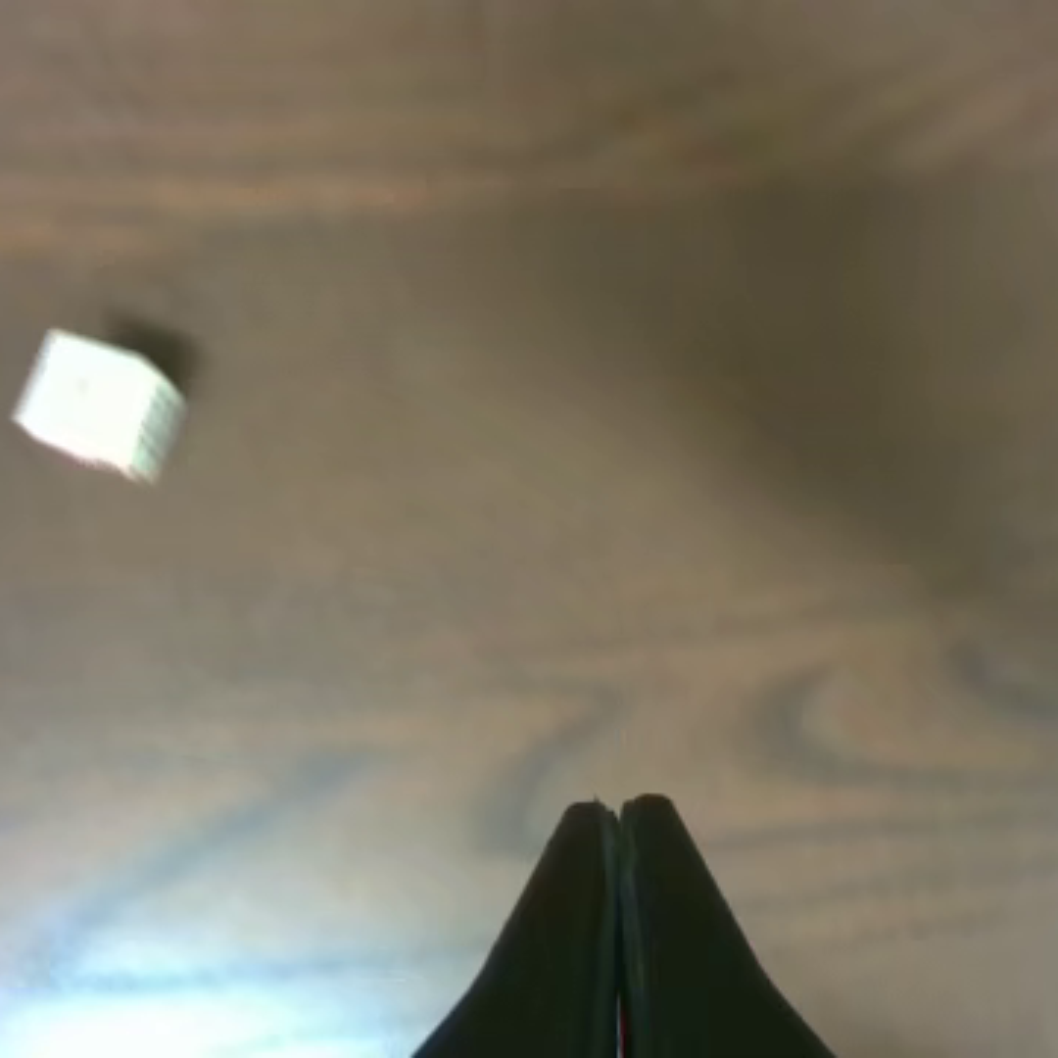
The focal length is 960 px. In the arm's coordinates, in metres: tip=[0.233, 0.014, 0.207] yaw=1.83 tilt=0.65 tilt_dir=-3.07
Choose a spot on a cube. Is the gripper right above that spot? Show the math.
Cube: pixel (101, 407)
Where the gripper would land: (512, 771)
Gap right in the picture ≈ -0.126 m
Gap up in the picture ≈ 0.106 m
Picture right, in the arm's axes = (cos(yaw), sin(yaw)) = (cos(1.83), sin(1.83)) = (-0.256, 0.967)
Picture up, in the arm's axes = (-sin(yaw), cos(yaw)) = (-0.967, -0.256)
Move = gap right * picture right + gap up * picture up = -0.126 * (-0.256, 0.967) + 0.106 * (-0.967, -0.256) = (-0.070, -0.149) m
Goal = tip + move = (0.233, 0.014) + (-0.070, -0.149) = (0.163, -0.135) m
Length of the move = sqrt((-0.070)^2 + (-0.149)^2) = 0.165 m
Lined up (within 0.02 m)? 0.165 >= 0.02, so no
